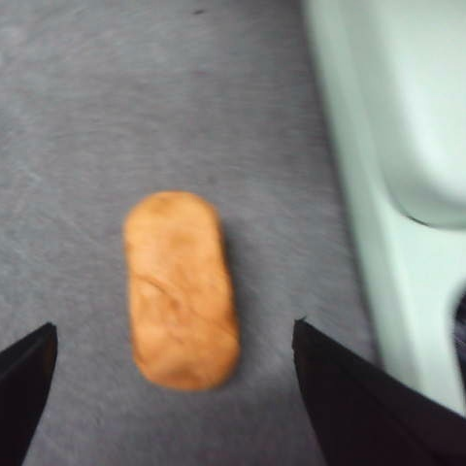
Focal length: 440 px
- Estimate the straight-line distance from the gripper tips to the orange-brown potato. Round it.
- Approx. 7 cm.
